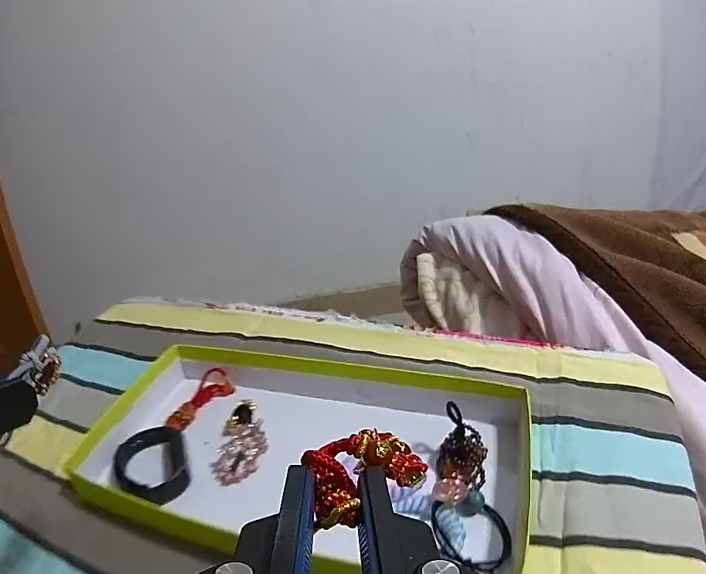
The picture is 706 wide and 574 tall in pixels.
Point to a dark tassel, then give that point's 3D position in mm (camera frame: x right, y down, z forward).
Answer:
[462, 454], at (68, 100, 272)

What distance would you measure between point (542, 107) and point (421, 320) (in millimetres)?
982

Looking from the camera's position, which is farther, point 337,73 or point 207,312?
point 337,73

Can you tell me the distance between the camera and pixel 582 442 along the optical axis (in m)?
0.29

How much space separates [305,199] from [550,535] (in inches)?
46.31

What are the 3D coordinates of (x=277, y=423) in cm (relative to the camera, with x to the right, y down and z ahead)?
(-5.4, 9.7, 32.9)

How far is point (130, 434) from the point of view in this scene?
1.028 ft

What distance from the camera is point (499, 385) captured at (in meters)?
0.31

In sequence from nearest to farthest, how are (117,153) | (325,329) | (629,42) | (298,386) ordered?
(298,386) → (325,329) → (117,153) → (629,42)

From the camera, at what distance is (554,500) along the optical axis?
0.824ft

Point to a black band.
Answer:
(151, 459)

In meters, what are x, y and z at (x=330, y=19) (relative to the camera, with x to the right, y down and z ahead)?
(-0.050, -0.713, 1.118)

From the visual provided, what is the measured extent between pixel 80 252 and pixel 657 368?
137.7 centimetres

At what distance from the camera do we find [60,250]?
1.20 m

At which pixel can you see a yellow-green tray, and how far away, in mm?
(103, 435), 288 mm

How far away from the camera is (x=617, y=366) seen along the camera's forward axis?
0.36 metres

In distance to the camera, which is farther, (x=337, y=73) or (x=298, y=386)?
(x=337, y=73)

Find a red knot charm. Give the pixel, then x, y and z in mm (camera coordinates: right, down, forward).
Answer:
[203, 396], at (-115, 83, 348)

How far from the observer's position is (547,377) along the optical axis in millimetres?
357

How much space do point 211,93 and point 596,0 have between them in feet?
4.08

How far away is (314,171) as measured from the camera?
1286 mm
